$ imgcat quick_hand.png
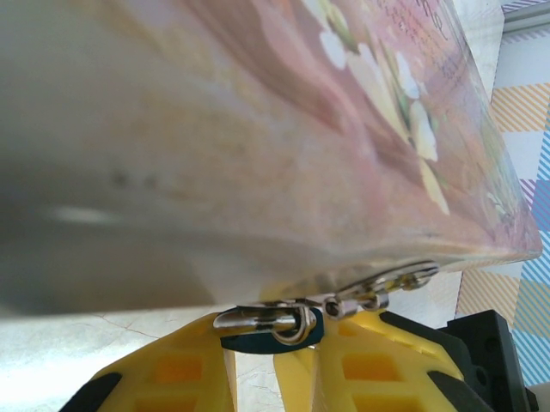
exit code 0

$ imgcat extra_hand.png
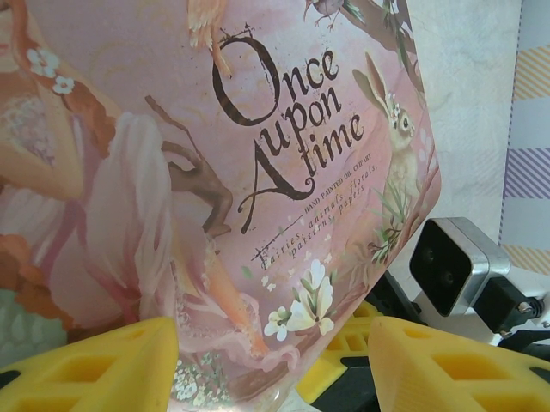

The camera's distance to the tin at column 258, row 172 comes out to 110 mm.
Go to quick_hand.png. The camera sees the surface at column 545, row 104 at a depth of 594 mm.
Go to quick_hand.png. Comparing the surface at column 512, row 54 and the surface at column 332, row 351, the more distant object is the surface at column 512, row 54.
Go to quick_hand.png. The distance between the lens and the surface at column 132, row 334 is 170 mm.
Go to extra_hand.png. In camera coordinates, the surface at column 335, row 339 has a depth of 176 mm.
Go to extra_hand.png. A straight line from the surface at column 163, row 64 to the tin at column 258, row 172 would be 42 mm long.
